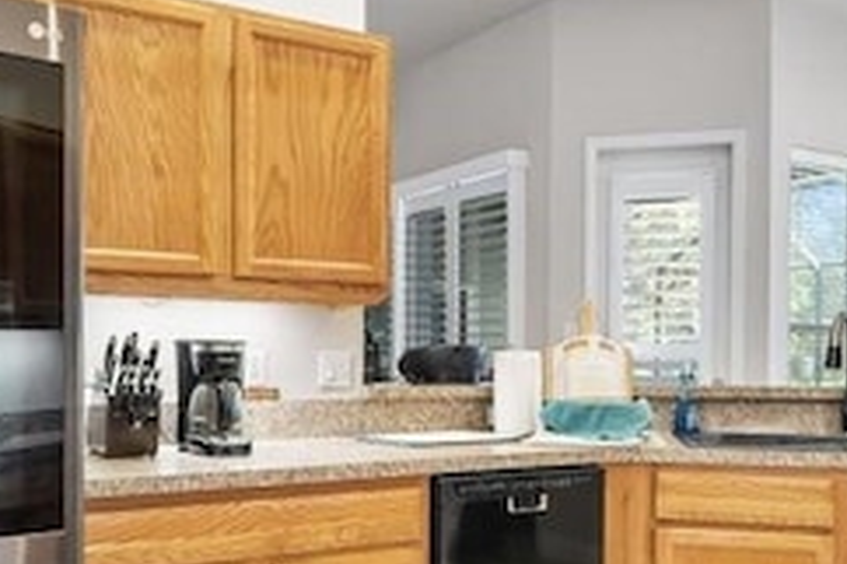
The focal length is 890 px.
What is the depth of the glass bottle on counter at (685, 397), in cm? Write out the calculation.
Opposite edges: (687, 363), (686, 439)
Actual span ≈ 25.6 cm
Span in pixels = √((687 - 686)² + (439 - 363)²) = 76 px
Depth = focal length · actual span / span in pixels = 890 · 25.6 / 76 = 299.8 cm
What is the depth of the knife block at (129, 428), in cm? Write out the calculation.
Opposite edges: (86, 423), (162, 423)
Actual span ≈ 18.3 cm
Span in pixels = 162 - 86 = 76 px
Depth = focal length · actual span / span in pixels = 890 · 18.3 / 76 = 214.3 cm
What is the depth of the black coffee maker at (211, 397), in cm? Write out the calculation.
Opposite edges: (211, 339), (212, 454)
Actual span ≈ 30.0 cm
Span in pixels = √((212 - 211)² + (454 - 339)²) = 115 px
Depth = focal length · actual span / span in pixels = 890 · 30.0 / 115 = 232.2 cm
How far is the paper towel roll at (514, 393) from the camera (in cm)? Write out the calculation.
Opposite edges: (519, 348), (516, 438)
Actual span ≈ 29.1 cm
Span in pixels = √((519 - 516)² + (438 - 348)²) = 90 px
Depth = focal length · actual span / span in pixels = 890 · 29.1 / 90 = 287.8 cm
